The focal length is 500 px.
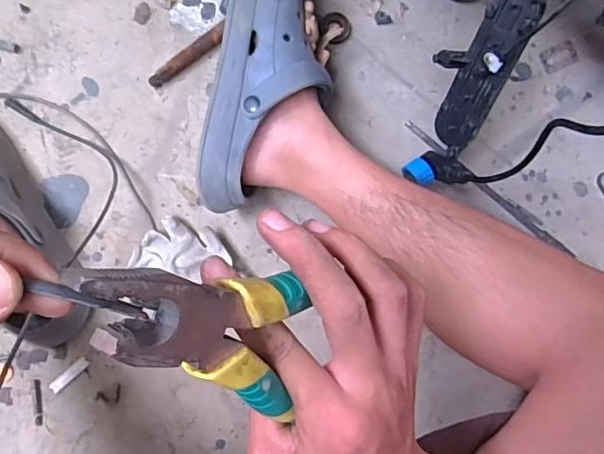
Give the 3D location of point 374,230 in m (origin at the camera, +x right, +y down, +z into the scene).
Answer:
(0.062, 0.003, 0.440)

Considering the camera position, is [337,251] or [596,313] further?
[596,313]

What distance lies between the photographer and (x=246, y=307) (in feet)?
0.597

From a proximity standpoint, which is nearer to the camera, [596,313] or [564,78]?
[596,313]

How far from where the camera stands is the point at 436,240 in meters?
0.406

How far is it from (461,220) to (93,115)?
1.344ft

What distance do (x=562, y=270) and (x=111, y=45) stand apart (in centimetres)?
50.7

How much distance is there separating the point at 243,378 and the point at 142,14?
20.16 inches

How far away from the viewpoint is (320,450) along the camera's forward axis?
8.19 inches

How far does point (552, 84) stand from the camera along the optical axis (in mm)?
611

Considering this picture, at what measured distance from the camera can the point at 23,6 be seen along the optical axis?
0.557 m

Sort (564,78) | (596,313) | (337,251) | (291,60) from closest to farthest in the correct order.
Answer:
(337,251)
(596,313)
(291,60)
(564,78)

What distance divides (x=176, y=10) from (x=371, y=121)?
25.6 centimetres

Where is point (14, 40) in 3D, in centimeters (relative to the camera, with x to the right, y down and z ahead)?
(-32.4, -20.8, 55.0)

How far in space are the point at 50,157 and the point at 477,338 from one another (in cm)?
47.3

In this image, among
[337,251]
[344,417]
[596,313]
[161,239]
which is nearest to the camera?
[344,417]

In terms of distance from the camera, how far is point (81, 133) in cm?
55.3

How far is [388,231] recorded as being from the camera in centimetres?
43.2

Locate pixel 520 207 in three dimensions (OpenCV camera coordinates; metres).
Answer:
(0.248, -0.022, 0.592)

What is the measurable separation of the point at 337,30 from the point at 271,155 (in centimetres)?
15.3

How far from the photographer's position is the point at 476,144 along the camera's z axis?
23.61 inches

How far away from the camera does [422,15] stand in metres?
0.603
